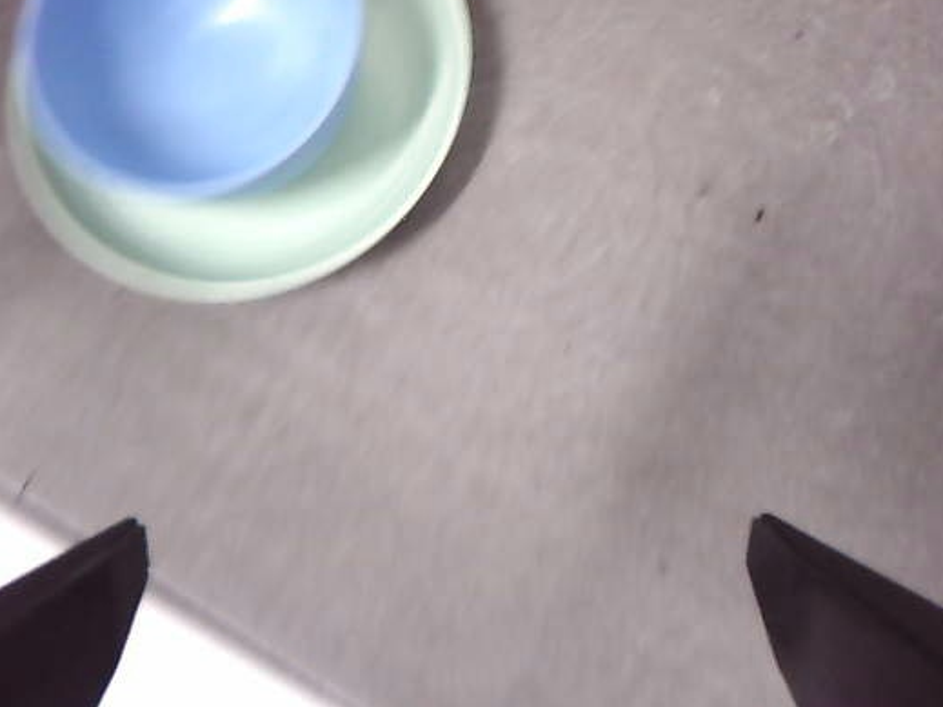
the bowl near (191,46) vertical offset from gripper line, end-effector frame:
6 centimetres up
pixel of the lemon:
no lemon in this image
